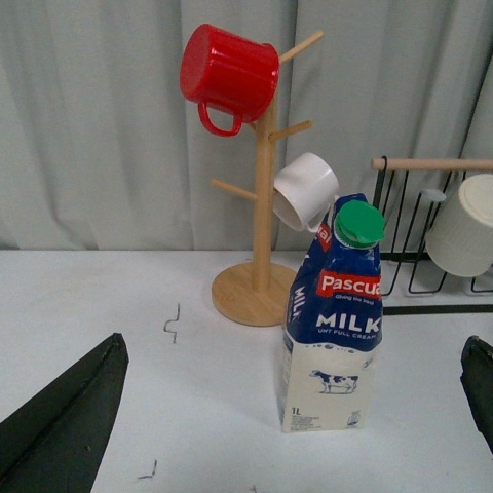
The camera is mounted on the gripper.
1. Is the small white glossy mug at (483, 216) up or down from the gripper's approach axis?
In the end effector's frame, the vertical direction toward the small white glossy mug at (483, 216) is down.
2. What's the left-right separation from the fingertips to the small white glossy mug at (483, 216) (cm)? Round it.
Roughly 23 cm to the right for the small white glossy mug at (483, 216).
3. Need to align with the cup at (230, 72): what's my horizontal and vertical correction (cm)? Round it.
Roughly 2 cm to the left and 3 cm up.
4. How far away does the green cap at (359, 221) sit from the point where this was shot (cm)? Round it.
Somewhere near 26 cm.
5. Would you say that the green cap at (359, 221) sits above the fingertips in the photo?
Yes.
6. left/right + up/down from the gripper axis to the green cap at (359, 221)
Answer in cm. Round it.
To line the gripper up with the green cap at (359, 221) in its own frame, it should move 6 cm to the right and 5 cm down.
